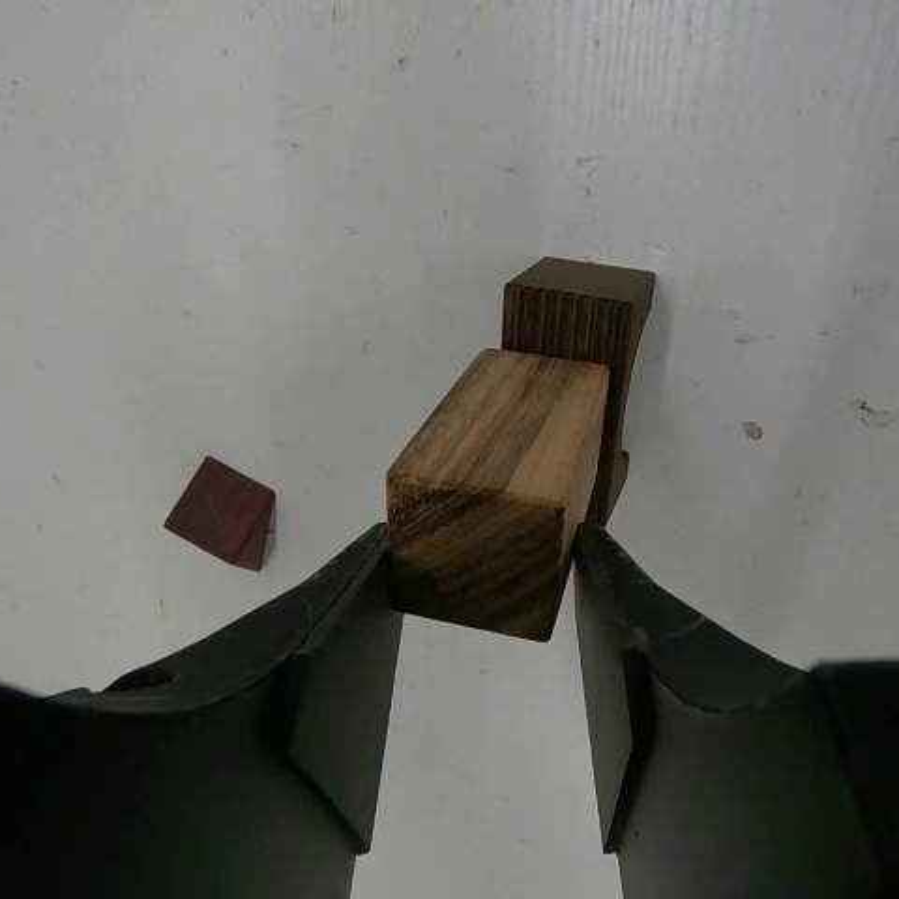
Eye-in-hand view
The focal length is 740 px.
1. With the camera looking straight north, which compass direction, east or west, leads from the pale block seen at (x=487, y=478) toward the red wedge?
west
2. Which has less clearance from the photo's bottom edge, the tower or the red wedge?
the red wedge
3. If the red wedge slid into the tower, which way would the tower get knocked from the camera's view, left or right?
right
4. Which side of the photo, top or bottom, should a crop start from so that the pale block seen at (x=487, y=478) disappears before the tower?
bottom
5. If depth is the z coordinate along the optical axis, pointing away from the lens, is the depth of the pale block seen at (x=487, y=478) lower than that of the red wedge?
yes
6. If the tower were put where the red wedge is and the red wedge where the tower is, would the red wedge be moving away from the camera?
no
